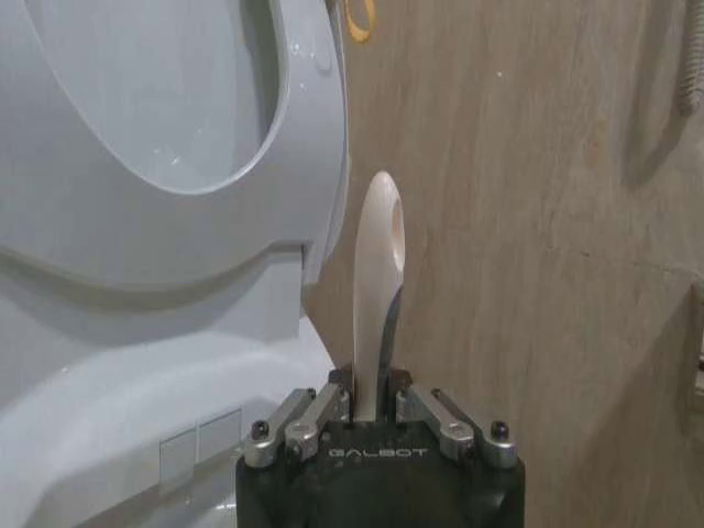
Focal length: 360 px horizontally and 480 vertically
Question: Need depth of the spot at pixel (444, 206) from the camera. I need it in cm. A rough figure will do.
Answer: 65 cm

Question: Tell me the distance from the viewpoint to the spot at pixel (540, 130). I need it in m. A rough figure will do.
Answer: 0.54 m

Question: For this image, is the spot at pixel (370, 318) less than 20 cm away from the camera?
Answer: Yes

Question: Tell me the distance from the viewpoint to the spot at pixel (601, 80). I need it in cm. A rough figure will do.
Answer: 49 cm

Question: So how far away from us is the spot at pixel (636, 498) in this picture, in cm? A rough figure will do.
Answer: 51 cm

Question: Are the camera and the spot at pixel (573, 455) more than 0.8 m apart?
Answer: No

